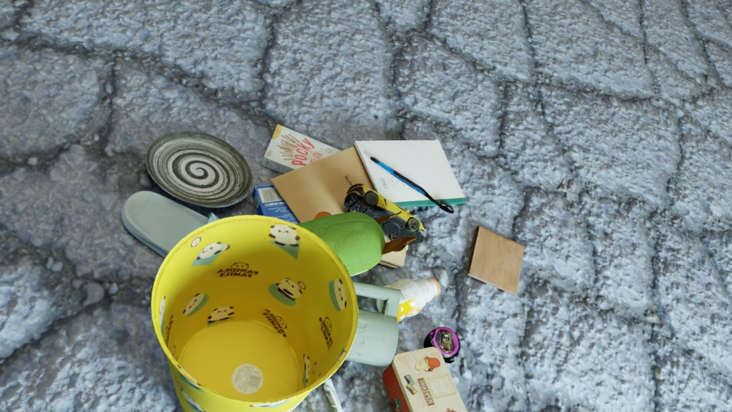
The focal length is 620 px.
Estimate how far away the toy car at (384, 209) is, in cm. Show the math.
Endpoints: (347, 190), (423, 240)
True size ≈ 15.4 cm
Size in pixels = √((423 − 347)² + (240 − 190)²) = 91 px
Depth = focal length × true size ÷ size in pixels = 620 × 15.4 ÷ 91 = 104.9 cm
